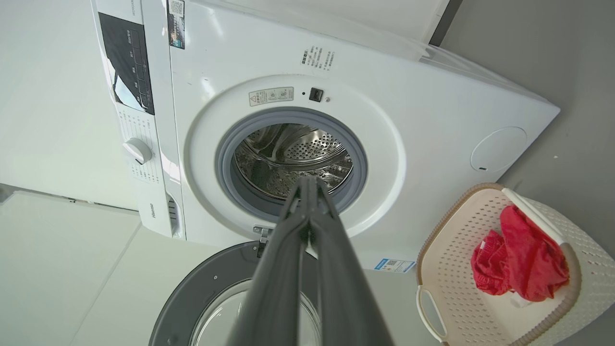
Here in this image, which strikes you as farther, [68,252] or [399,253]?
[68,252]

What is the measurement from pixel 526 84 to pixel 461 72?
276 mm

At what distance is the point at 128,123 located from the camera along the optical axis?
1.531ft

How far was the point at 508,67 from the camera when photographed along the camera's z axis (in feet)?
1.921

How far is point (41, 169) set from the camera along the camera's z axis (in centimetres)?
134.1

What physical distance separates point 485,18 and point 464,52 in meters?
0.100

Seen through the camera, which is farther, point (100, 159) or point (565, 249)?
point (100, 159)

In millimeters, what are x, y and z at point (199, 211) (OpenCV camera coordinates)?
(-270, 102, 604)

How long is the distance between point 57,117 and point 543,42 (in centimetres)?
187.2

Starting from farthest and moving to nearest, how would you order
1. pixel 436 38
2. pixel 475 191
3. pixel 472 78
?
pixel 436 38 → pixel 475 191 → pixel 472 78

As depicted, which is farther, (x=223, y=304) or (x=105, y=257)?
(x=105, y=257)

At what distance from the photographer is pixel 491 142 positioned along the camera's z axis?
0.469 metres

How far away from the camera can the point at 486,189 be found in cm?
43.4

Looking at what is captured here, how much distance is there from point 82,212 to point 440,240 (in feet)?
6.285

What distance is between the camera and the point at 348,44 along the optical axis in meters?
0.356

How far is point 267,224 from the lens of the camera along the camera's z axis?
0.657 meters

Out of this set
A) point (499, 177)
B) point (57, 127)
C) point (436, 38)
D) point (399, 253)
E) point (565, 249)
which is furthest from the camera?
point (57, 127)

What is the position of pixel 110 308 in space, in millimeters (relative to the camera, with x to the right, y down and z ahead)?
(-888, 624, 1042)

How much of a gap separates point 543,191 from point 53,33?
166.5 cm

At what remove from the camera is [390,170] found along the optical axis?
0.531m

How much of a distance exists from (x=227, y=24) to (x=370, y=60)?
0.221 metres

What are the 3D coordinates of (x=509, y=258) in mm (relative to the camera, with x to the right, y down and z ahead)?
(358, 153, 403)

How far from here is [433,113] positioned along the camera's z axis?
16.86 inches
